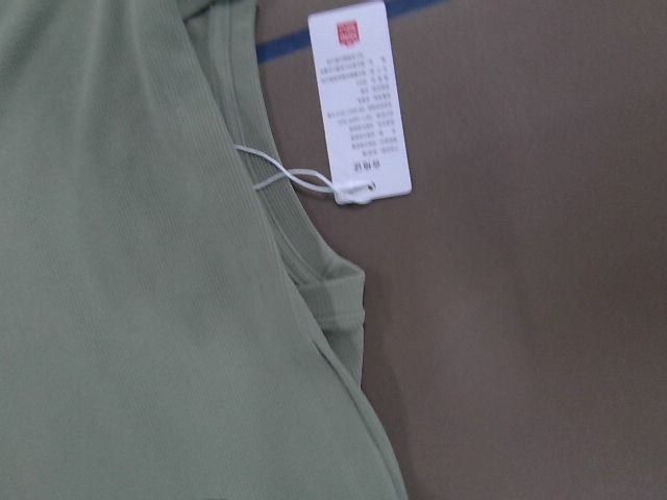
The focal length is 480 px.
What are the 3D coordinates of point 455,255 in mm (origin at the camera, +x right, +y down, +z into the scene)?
(62, 4, 248)

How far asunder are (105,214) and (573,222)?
24.6 cm

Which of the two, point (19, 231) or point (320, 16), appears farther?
point (19, 231)

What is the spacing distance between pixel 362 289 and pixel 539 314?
0.09m

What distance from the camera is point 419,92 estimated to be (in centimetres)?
24.6

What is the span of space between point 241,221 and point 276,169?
0.109 ft

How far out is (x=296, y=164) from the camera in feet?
0.84

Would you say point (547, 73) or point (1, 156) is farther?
point (1, 156)

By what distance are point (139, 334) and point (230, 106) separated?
0.13 m

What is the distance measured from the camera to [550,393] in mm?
245

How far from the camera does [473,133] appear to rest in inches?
9.59

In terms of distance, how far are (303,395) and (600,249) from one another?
0.553 feet

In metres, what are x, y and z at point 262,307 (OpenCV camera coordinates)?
(-0.039, 0.032, 0.256)

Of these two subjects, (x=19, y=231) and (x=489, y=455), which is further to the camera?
(x=19, y=231)

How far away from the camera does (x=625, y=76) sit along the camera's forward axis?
0.768 ft

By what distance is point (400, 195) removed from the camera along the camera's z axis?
24.9 cm

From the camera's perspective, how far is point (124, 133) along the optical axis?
10.19 inches

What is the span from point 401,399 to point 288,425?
0.06 metres

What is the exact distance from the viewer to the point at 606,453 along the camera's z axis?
24.3 cm

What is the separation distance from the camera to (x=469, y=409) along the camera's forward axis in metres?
0.25

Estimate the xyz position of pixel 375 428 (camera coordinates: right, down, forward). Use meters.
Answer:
(0.022, 0.095, 0.254)
